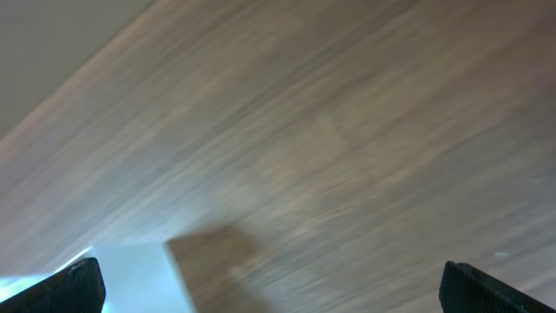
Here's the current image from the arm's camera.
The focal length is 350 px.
Pixel column 389, row 2 is how far from the camera (centimeters)? Just the number.
36.2
Camera-to-pixel column 255, row 13 range (centimeters)? Just the number.
42.2
Q: distance between pixel column 452, row 302 and pixel column 29, row 121 (centimeters)? Just the number.
62.7
Which is nearer to the camera, would you say: pixel column 452, row 302 or pixel column 125, row 312?
pixel column 452, row 302
What distance is there between pixel column 389, row 2 and pixel column 83, row 24 (centimeters)? Just the number.
39.2
Need to know the nearer one: pixel column 210, row 171 or pixel column 29, row 121.
pixel column 210, row 171
If I'm looking through this camera, how far away is pixel column 83, row 24 (centimeters)? Just the number.
46.6
